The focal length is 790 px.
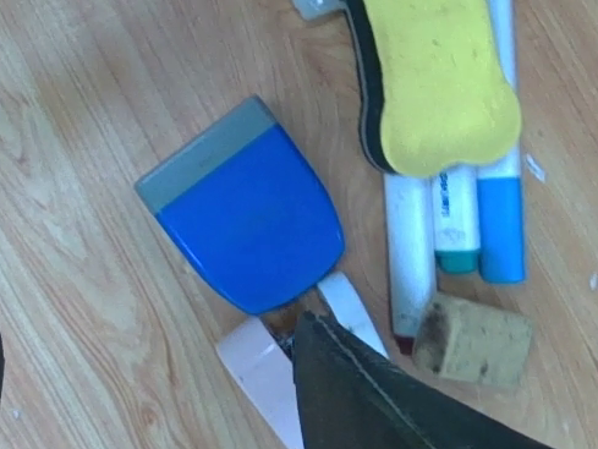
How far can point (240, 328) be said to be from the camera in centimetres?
22.3

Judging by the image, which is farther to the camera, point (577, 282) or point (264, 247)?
point (577, 282)

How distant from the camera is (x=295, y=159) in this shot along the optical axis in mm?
219

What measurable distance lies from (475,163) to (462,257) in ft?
0.103

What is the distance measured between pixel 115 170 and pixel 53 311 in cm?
4.7

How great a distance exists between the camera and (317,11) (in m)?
0.228

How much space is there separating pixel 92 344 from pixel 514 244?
126 mm

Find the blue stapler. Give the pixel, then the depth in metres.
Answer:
[242,212], 0.217 metres

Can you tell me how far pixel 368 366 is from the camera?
0.376ft

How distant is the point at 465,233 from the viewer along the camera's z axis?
23.4 cm

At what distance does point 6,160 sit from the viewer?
22.9 centimetres

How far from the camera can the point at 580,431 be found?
25.5cm

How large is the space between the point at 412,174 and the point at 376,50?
1.30 inches

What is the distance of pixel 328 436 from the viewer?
11.9 cm

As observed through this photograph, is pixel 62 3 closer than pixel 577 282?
Yes

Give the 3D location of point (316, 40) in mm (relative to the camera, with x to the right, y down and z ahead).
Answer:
(4, -54, 240)

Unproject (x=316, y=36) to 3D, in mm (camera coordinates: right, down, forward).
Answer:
(4, -56, 240)

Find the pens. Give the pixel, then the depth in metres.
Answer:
(500,218), 0.236 metres
